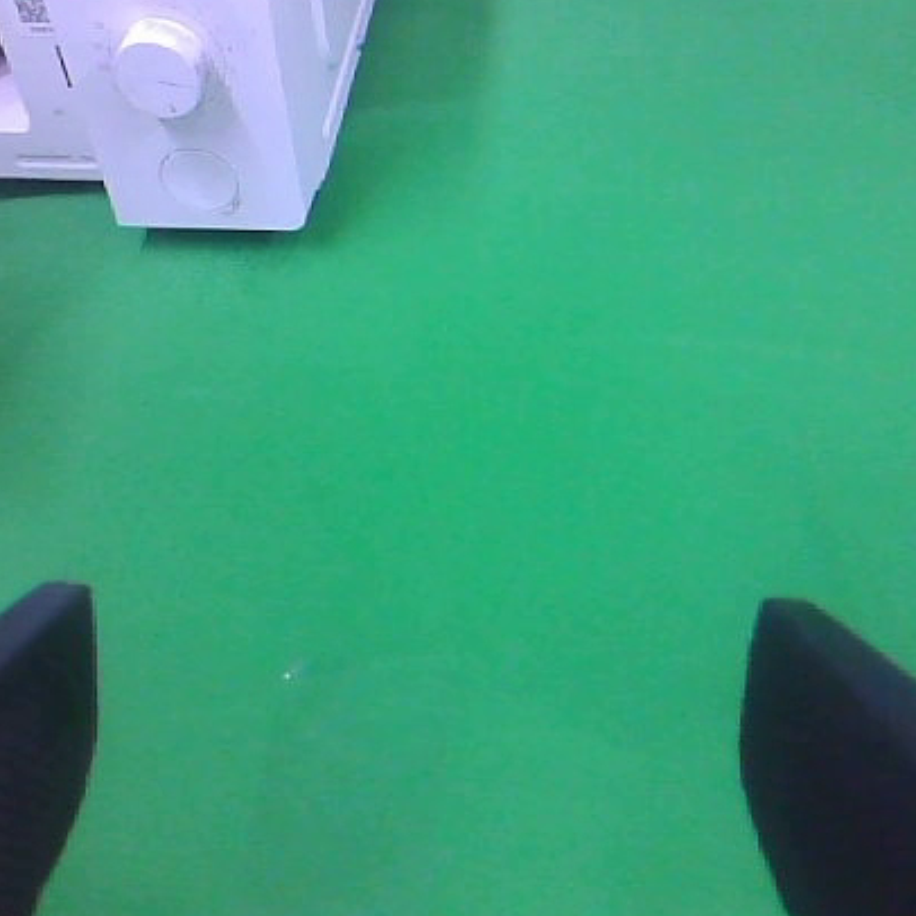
**Question:** After a left-right mirror of this image, would the part of the microwave @ (150, 34) sit in the right or left half?
**Answer:** right

**Question:** Once the photo is flipped top to bottom, which side of the frame holds the microwave @ (150, 34), left or right?
**Answer:** left

